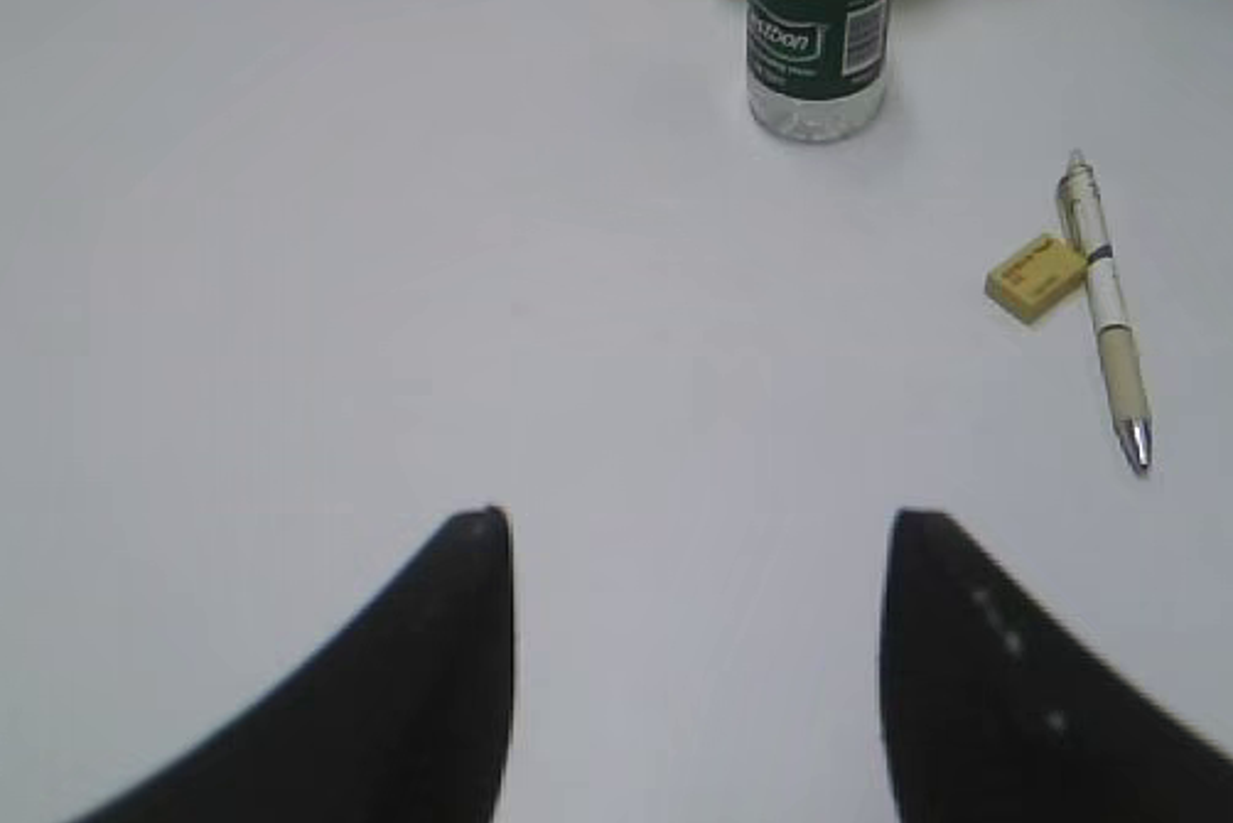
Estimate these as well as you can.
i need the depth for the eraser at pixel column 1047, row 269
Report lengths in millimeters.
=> That's 442 mm.
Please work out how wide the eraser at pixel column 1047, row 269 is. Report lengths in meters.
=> My estimate is 0.022 m.
